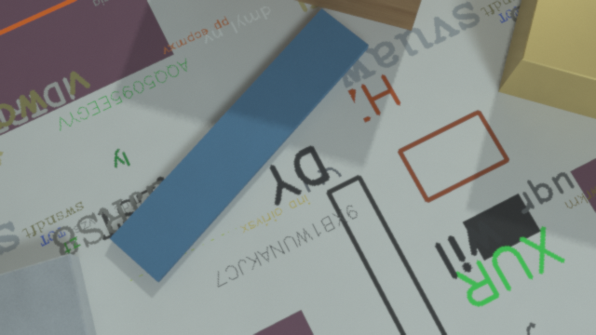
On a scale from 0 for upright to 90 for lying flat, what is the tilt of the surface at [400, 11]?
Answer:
0°.
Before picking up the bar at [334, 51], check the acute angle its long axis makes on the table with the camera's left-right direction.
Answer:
49°.
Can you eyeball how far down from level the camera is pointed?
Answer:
76°.
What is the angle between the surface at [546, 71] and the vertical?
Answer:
1°.
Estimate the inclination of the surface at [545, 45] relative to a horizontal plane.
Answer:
0°.
